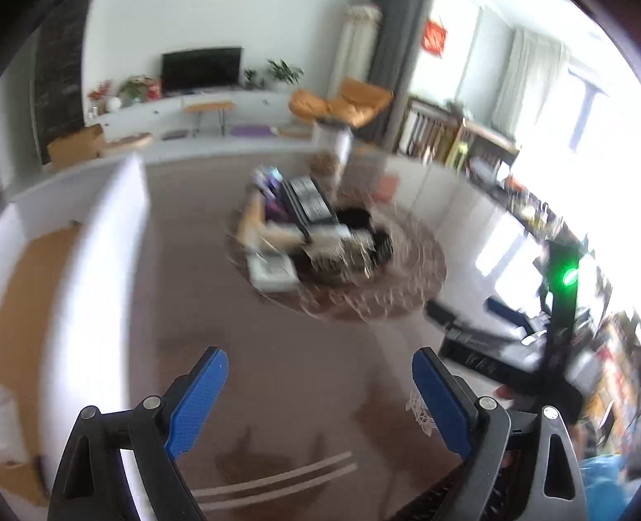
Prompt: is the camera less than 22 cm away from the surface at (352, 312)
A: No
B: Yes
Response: A: No

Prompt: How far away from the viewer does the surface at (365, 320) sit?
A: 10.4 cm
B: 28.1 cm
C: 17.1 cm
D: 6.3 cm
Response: B: 28.1 cm

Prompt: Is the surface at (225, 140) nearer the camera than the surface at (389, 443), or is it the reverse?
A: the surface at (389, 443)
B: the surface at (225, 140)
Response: A: the surface at (389, 443)

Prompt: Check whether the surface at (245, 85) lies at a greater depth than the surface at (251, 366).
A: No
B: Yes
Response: B: Yes

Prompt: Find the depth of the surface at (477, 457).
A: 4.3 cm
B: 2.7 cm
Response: A: 4.3 cm

